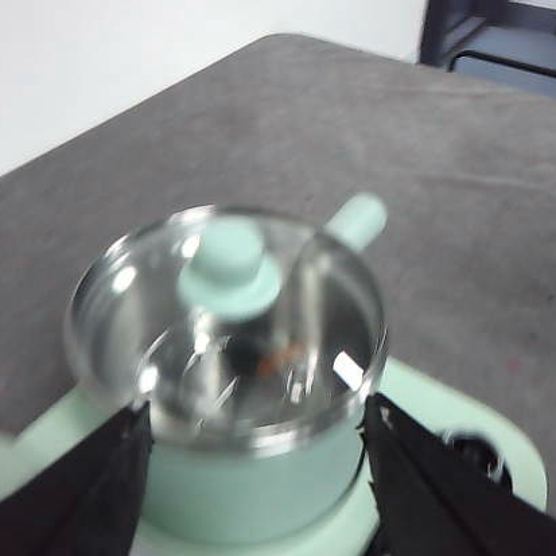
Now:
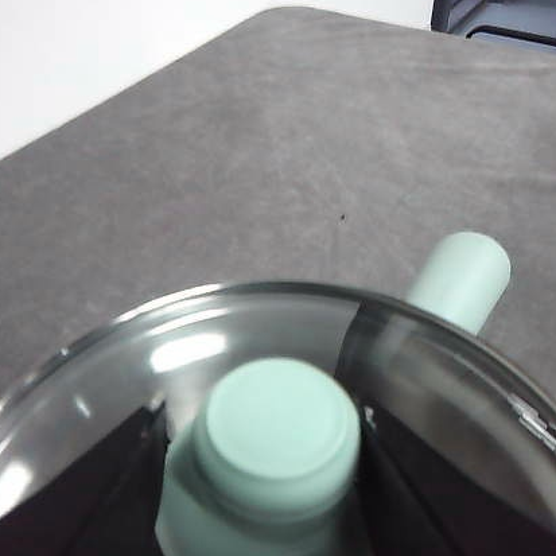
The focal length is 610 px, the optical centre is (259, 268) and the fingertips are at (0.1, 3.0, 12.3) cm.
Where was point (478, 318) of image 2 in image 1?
[362, 242]
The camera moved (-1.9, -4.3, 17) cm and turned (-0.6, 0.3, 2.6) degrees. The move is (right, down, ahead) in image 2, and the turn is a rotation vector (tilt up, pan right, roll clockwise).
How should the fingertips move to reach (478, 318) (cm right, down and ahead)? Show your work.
In image 1: (362, 242)
Lens distortion: small
Without the rotation = (362, 242) rotated by (0.6, -0.3, -2.6) degrees = (357, 231)
Parallax in x = 357 - 478 = -121 px
Pixels from centre = 357 - 259 = 98 px
Depth = (focal length * move right - pixels from centre * move ahead) / parallax = (610 * (-1.9) - 98 * 17) / (-121) = (-1159 - 1666) / (-121) = -2825 / (-121) = 23.3 cm
Right of the camera = (x - centre x) * depth / focal length = (478 - 259) * 23.3 / 610 = 8.4 cm
Down from the camera = (y - centre y) * depth / focal length = (318 - 268) * 23.3 / 610 = 1.9 cm
Offset = (right, down, depth) - fingertips = (8.4, 1.9, 23.3) - (0.1, 3.0, 12.3) = (8.3, -1.1, 11.0) cm
If I closed now, would that point be between the fingertips? no
